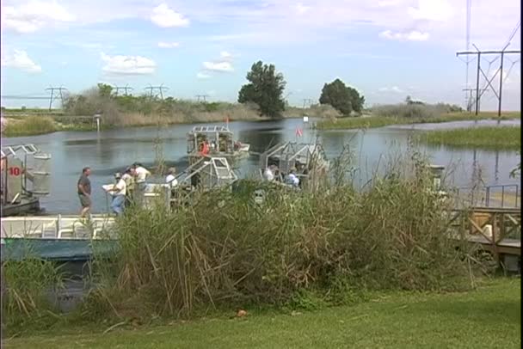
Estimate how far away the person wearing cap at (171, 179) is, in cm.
1193.8
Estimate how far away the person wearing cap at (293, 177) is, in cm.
1230.9
